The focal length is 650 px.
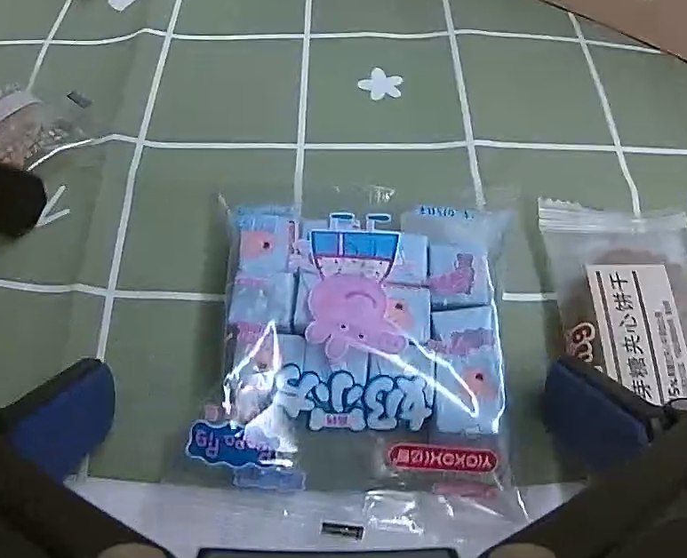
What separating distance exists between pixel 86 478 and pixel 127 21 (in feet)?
0.523

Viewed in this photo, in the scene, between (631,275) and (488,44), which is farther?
(488,44)

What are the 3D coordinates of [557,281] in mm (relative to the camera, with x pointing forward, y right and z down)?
(168, 56, 1)

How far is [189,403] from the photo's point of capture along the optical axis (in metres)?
0.150

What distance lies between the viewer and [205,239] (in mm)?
173

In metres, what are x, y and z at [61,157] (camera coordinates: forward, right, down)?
(0.184, -0.085, -0.035)

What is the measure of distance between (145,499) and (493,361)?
0.083 metres

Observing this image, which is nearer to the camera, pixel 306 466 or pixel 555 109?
pixel 306 466

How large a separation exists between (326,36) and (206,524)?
0.158 meters

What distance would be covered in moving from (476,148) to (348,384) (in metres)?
0.086

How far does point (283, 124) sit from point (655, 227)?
114 millimetres

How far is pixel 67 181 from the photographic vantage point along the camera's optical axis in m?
0.179

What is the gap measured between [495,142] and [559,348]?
0.066 m

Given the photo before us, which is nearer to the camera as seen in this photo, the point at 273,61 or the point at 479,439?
the point at 479,439

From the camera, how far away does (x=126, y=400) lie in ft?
0.492

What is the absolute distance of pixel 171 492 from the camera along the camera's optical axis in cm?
14.0

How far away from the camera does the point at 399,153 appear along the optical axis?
0.616 feet

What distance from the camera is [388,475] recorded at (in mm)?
143

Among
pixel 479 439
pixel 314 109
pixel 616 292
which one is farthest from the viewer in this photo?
pixel 314 109

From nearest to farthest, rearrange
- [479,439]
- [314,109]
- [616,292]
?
[479,439]
[616,292]
[314,109]

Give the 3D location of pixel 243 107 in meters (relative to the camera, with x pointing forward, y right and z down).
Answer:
(0.196, -0.030, -0.052)

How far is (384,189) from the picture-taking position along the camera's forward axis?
18.1cm

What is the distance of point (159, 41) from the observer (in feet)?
0.691
